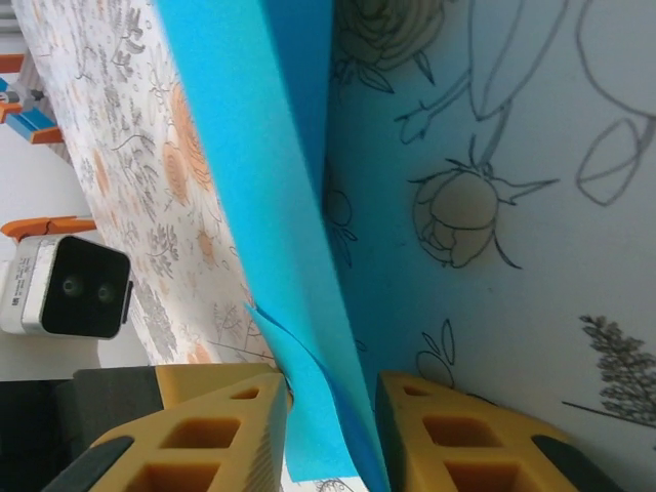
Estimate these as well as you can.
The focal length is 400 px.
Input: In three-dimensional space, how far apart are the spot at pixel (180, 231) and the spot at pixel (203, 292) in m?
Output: 0.034
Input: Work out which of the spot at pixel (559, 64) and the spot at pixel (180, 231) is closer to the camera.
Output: spot at pixel (559, 64)
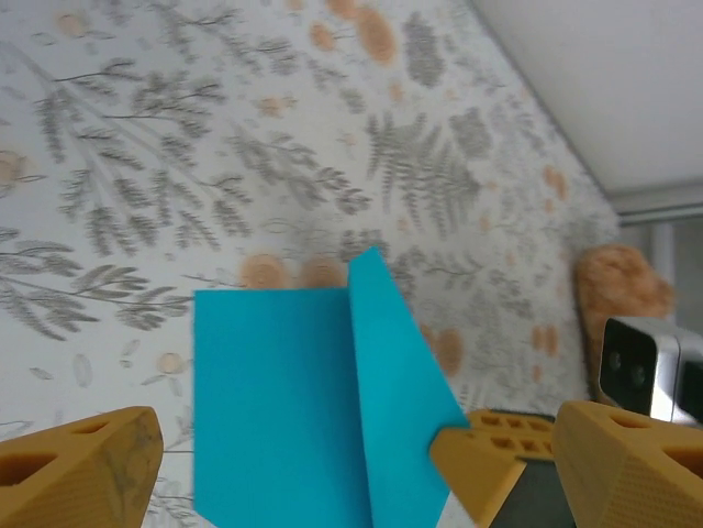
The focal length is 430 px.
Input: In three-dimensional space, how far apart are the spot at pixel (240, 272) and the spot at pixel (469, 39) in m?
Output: 0.338
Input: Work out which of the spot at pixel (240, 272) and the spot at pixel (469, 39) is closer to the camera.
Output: spot at pixel (240, 272)
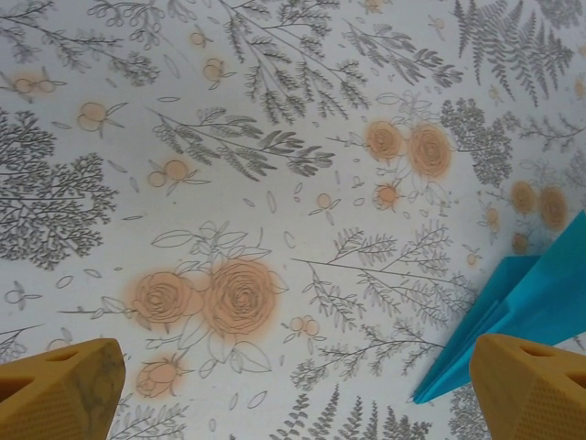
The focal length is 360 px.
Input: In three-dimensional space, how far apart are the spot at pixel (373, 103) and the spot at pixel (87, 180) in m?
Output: 0.183
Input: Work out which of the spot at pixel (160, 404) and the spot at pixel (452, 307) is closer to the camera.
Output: spot at pixel (160, 404)
